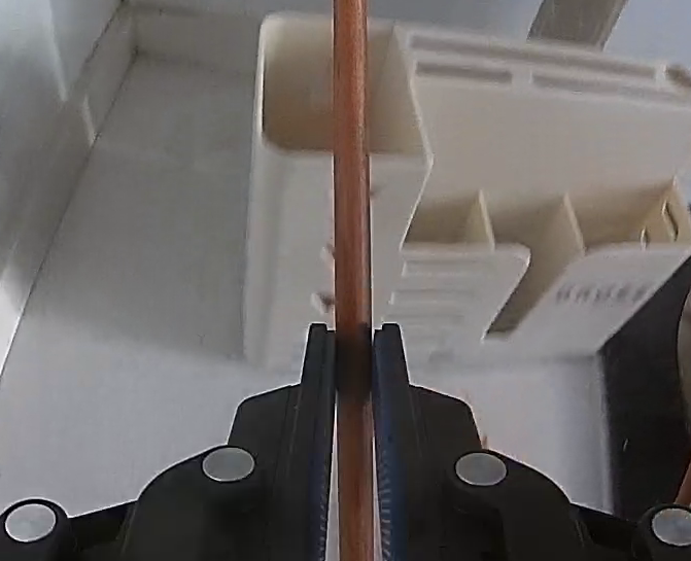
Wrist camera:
Input: For this image, determine the depth of the point at (598,38). Use cm.
Output: 27.0 centimetres
Input: Could you check if the tabletop at (134,338) is closer to the camera than 75 centimetres?
Output: Yes
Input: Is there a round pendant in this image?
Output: No
